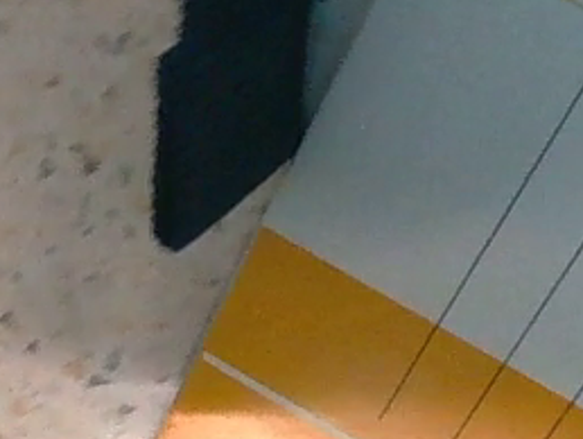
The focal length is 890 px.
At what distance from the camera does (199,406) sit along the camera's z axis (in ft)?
0.354

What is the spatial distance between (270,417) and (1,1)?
5.7 centimetres

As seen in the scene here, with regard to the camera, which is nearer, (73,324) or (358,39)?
(358,39)

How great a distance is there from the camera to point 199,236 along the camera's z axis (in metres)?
0.101

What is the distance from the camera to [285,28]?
0.089 m

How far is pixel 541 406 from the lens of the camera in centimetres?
9.5

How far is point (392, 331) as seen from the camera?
9.8 centimetres

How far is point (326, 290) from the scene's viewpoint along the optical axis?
98 millimetres

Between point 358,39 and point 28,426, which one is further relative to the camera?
point 28,426

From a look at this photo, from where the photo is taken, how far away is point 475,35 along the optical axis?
85 millimetres

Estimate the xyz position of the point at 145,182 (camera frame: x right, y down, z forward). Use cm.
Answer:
(-1.7, -0.4, 10.1)

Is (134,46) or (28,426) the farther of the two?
(28,426)

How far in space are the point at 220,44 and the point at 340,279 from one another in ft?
0.095

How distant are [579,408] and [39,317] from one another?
65 millimetres

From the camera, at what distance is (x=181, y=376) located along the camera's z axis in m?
0.107

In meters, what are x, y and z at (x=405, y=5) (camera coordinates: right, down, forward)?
(0.011, -0.021, 0.087)

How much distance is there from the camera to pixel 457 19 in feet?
0.281

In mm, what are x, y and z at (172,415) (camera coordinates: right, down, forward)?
(-14, 24, 110)

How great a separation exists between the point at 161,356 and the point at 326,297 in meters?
0.023

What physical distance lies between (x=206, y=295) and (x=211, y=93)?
0.026 meters
